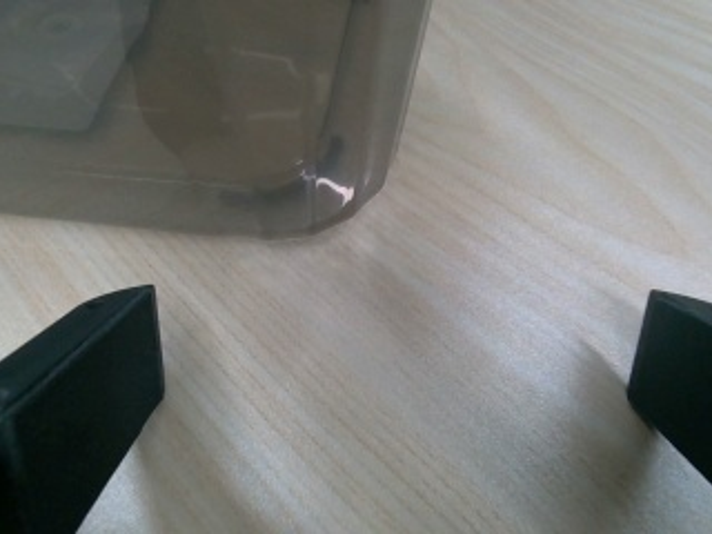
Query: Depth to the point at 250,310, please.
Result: 10.4cm.
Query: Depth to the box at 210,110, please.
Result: 12.9cm.
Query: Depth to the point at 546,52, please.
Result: 14.3cm.
